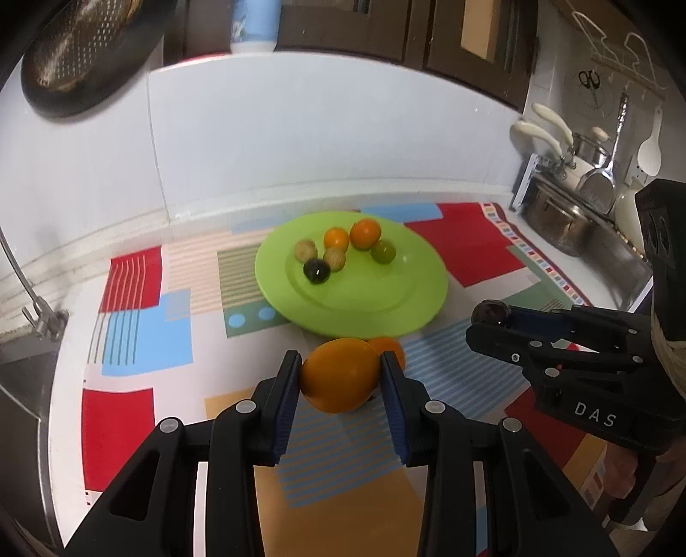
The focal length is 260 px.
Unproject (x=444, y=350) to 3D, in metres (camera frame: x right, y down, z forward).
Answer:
(0.104, 0.058, 0.241)

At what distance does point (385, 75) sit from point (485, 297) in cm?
32.9

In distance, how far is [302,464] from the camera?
158 mm

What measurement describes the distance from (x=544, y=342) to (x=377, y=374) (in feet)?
0.30

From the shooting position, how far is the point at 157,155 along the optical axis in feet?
0.76

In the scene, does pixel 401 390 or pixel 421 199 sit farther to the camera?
pixel 421 199

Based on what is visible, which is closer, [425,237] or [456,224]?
[425,237]

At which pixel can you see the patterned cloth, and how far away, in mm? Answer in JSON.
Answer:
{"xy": [142, 338], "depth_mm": 212}

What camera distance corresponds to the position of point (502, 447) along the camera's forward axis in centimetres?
5.5

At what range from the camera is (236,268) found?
29.6 centimetres

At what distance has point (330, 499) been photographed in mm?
141

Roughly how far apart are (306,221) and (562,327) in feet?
1.03

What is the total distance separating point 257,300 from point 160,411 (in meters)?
0.15

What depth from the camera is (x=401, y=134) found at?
344 millimetres

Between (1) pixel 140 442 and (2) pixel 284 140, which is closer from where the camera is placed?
(1) pixel 140 442

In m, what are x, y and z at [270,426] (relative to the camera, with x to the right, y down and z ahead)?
(-0.021, 0.042, 0.072)

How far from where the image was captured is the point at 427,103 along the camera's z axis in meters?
0.31

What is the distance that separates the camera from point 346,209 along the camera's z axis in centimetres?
38.6

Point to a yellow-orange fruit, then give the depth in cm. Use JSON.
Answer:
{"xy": [339, 374], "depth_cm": 10.2}
